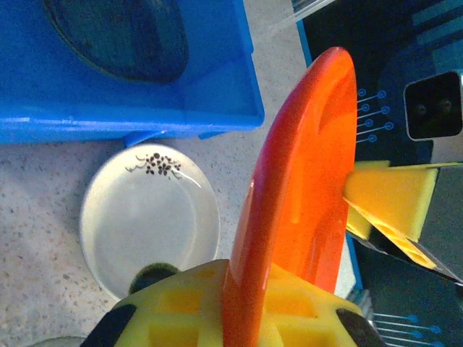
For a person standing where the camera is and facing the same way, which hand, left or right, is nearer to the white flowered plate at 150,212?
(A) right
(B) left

B

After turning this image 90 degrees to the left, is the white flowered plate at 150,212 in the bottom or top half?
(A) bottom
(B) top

A

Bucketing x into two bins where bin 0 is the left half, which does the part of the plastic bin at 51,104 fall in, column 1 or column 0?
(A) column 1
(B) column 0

B

